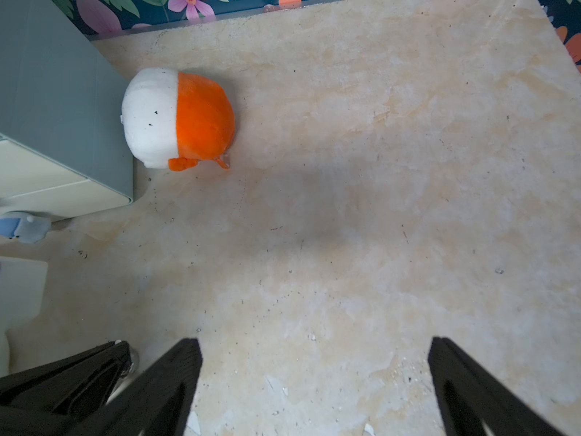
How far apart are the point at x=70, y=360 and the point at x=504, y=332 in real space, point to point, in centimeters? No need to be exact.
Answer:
32
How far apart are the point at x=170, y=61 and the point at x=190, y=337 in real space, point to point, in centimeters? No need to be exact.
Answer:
30
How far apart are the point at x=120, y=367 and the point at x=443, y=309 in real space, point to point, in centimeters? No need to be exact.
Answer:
26
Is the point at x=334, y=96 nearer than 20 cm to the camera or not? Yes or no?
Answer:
no
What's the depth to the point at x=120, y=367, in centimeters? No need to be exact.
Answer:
18
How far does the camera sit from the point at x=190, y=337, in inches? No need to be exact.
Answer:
9
